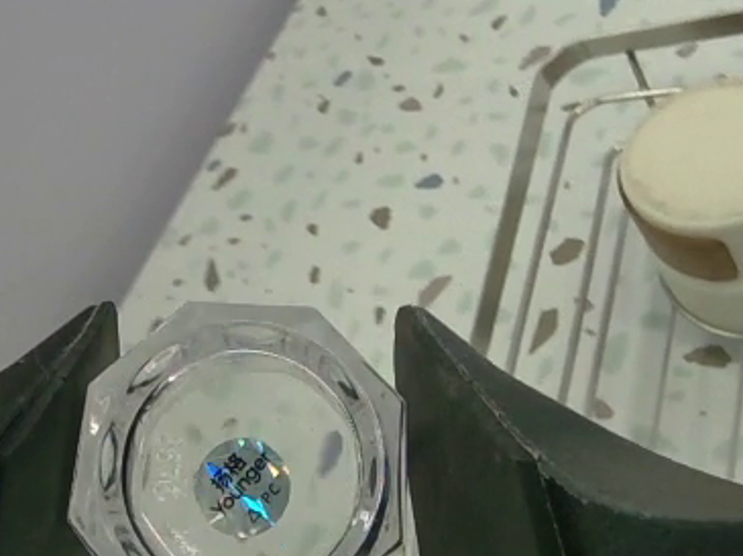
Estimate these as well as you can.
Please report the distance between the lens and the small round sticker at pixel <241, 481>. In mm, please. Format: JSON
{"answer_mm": 114}
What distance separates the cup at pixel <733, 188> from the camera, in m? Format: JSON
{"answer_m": 0.27}
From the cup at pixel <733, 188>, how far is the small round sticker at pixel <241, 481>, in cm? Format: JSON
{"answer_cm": 23}
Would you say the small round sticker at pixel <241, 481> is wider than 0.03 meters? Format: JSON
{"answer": false}
